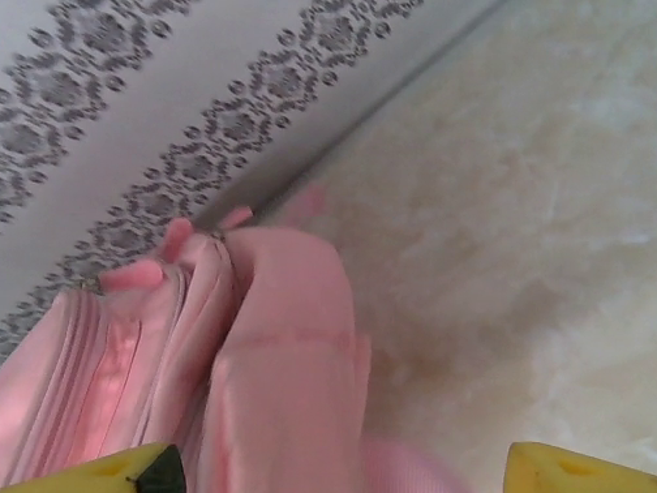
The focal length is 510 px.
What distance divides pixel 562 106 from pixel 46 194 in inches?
17.28

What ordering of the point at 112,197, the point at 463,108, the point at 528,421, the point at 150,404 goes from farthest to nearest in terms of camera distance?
the point at 112,197 > the point at 463,108 > the point at 528,421 > the point at 150,404

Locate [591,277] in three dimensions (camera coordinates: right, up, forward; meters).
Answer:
(0.160, -0.019, 0.307)

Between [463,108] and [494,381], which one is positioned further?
[463,108]

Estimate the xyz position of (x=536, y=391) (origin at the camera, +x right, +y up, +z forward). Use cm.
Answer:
(12.6, -8.8, 30.3)

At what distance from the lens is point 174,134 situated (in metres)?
0.463

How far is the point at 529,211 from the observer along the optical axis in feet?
1.136

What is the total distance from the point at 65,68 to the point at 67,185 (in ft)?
0.388

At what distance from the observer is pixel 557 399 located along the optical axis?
0.295 meters

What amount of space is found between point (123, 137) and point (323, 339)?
345 mm

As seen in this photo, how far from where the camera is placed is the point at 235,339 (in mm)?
170

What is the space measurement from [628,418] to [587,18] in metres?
0.277

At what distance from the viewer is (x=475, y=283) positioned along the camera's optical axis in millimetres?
353

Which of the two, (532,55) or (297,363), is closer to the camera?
(297,363)

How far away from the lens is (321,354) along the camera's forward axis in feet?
0.580

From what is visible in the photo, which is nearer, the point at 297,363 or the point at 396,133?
the point at 297,363

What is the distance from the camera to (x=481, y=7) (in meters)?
0.438

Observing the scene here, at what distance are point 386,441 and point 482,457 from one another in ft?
0.226

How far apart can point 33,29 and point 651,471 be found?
0.474 m

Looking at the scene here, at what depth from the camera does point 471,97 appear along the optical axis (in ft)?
1.348

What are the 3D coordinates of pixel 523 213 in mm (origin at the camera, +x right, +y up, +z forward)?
(133, 23, 349)

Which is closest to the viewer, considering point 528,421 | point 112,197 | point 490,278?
point 528,421

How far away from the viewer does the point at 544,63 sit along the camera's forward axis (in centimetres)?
38.0
